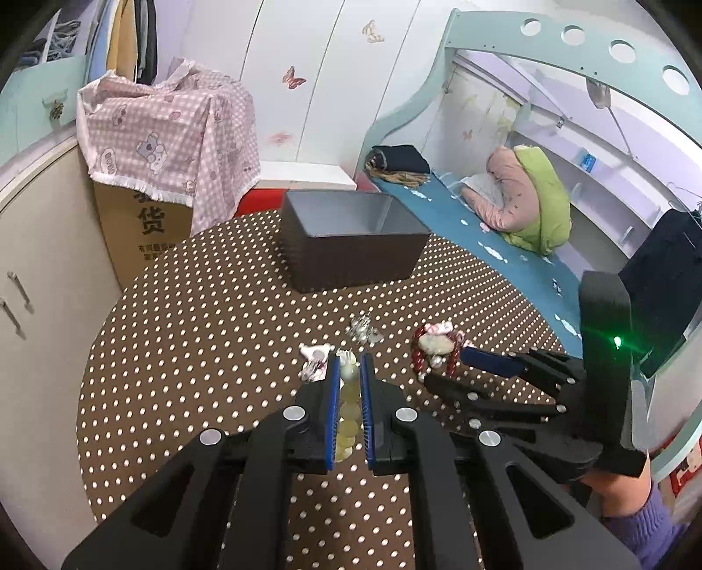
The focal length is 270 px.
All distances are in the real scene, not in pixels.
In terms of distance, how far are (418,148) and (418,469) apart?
1.873m

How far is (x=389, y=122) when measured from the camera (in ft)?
4.534

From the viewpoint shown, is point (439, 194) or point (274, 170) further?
point (439, 194)

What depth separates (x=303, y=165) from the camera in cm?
141.7

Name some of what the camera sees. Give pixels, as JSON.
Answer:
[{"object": "pale yellow-green bead bracelet", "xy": [349, 408]}]

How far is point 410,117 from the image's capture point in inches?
54.25

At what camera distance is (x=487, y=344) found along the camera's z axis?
0.918 feet

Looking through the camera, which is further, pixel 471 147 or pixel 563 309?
pixel 471 147

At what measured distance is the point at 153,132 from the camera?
48.4 centimetres

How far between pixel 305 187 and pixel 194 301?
115.9 cm

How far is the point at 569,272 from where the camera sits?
1.356 metres

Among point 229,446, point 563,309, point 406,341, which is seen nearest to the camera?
point 229,446

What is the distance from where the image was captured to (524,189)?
1189 mm

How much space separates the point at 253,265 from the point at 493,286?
1.098ft

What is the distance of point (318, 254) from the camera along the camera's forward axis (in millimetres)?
238

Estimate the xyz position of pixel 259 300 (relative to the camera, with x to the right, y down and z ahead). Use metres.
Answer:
(-0.087, 0.006, 0.245)

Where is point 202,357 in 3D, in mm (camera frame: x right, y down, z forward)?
(-118, 50, 188)

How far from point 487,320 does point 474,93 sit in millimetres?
1840
